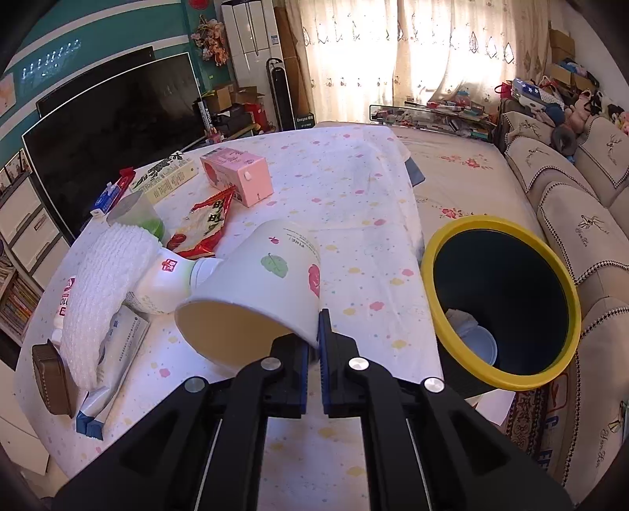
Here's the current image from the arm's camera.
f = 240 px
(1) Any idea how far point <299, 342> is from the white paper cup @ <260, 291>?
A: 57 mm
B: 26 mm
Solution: B
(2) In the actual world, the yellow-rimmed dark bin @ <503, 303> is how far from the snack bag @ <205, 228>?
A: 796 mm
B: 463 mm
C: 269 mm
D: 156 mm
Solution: B
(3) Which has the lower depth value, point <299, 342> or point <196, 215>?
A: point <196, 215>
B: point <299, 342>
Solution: B
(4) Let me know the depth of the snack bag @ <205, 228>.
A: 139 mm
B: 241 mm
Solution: B
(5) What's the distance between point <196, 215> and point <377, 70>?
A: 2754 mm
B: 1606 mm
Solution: A
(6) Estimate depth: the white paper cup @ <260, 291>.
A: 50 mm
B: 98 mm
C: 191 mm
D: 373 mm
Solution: B
